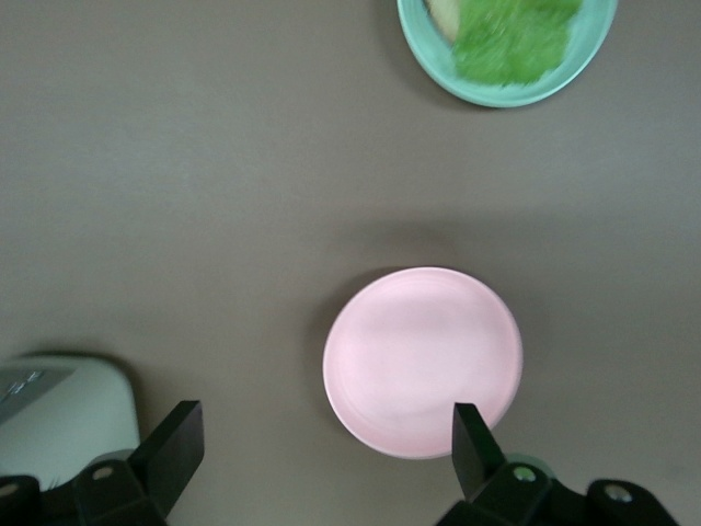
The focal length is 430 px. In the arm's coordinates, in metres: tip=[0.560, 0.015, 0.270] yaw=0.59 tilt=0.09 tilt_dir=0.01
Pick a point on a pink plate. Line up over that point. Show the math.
Pink plate: pixel (424, 340)
Where the gripper would land: (323, 294)
Offset right in the image: about 0.103 m
Offset up in the image: about -0.052 m
Image right, in the arm's axes = (cos(yaw), sin(yaw)) = (cos(0.59), sin(0.59)) = (0.831, 0.556)
Image up, in the arm's axes = (-sin(yaw), cos(yaw)) = (-0.556, 0.831)
Move = offset right * image right + offset up * image up = 0.103 * (0.831, 0.556) + (-0.052) * (-0.556, 0.831) = (0.115, 0.014) m
New position = tip + move = (0.560, 0.015) + (0.115, 0.014) = (0.675, 0.029) m
Distance to move = sqrt(0.115^2 + 0.014^2) = 0.116 m
Lined up before the move (within 0.02 m)? 0.116 >= 0.02, so no
